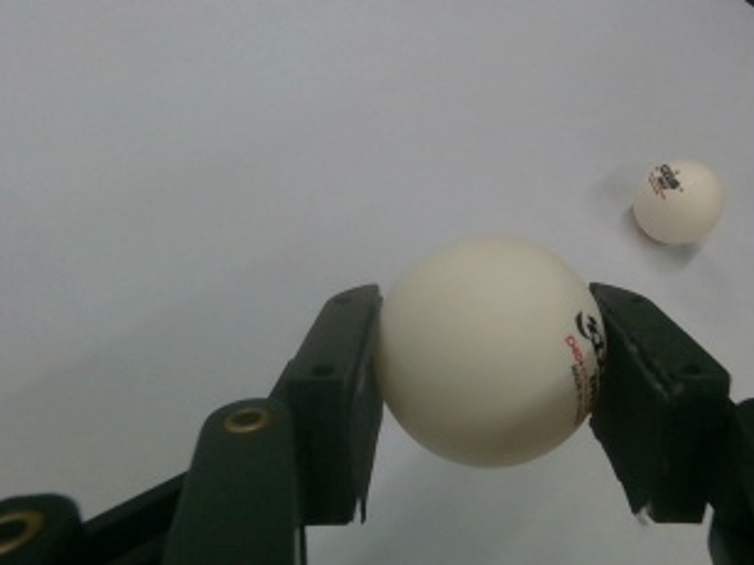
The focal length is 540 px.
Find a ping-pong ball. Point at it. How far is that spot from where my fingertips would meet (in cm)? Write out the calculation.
Where the fingertips would meet: at (478, 330), depth ≈ 11.4 cm
Ping-pong ball: at (679, 200), depth ≈ 23.8 cm
Forward = object depth − fingertip depth = 23.8 − 11.4 = 12.4 cm
Right of the fingertips ≈ 10.1 cm
Down from the fingertips ≈ -5.0 cm
Total distance = √(forward² + right² + down²) = √(12.4² + 10.1² + (-5.0)²) = 16.8 cm
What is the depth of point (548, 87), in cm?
31.0
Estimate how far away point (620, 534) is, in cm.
18.7
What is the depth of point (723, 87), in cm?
36.5
